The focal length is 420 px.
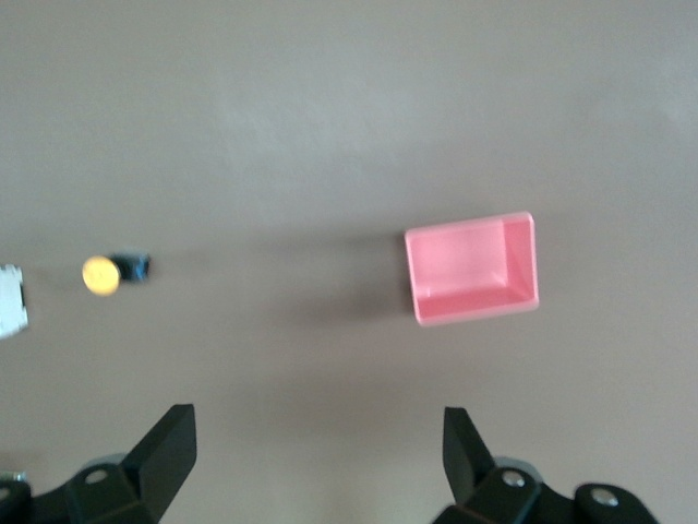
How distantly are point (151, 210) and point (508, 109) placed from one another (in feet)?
1.507

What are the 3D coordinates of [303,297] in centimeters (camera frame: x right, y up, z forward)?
(-6.3, -4.4, 55.4)

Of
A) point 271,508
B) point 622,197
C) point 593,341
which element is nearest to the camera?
point 622,197

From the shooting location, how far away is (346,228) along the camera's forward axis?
0.537 metres

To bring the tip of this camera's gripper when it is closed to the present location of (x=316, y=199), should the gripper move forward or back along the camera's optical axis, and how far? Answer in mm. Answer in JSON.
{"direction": "forward", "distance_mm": 365}

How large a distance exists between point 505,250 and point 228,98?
1.292ft

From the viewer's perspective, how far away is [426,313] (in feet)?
1.725

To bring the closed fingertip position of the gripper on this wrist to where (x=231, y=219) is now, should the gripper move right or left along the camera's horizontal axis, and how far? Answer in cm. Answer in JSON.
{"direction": "left", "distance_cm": 14.0}

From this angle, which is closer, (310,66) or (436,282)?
(310,66)

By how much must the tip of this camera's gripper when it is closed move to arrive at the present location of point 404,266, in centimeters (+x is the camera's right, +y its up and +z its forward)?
(7.9, 5.6, 38.6)

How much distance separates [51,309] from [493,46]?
647 mm

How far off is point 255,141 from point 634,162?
0.476 metres

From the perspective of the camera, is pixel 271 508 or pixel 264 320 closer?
pixel 264 320

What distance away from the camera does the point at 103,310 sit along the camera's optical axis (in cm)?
55.0

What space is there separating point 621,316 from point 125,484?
0.631m

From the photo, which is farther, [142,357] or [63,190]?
[142,357]

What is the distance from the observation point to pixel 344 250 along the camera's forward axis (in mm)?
543

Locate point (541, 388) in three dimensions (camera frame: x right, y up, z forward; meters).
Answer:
(0.267, -0.175, 0.591)

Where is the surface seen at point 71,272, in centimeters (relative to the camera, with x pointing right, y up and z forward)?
(-36.1, -1.1, 53.8)

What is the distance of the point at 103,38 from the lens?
484 mm

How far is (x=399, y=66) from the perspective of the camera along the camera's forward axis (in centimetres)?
50.0

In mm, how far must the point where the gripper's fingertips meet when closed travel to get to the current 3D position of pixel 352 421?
460

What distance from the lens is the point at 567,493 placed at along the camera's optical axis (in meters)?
0.628

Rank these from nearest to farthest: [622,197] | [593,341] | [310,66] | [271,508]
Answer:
[310,66] → [622,197] → [593,341] → [271,508]

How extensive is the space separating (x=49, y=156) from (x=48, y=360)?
0.269 meters

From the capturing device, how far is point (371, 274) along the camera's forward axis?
550 millimetres

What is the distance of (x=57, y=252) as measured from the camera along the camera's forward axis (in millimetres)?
533
